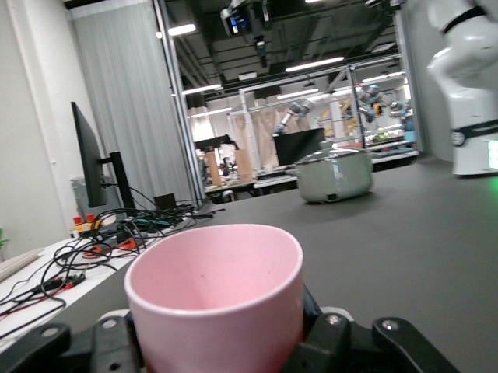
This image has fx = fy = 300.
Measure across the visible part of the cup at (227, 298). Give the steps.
Actual size ≈ 5.7 cm
Endpoints: (128, 298), (303, 298)
Size in pixels = 303 - 128 = 175 px
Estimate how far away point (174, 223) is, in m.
1.156
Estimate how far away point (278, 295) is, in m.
0.091
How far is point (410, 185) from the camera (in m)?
0.951
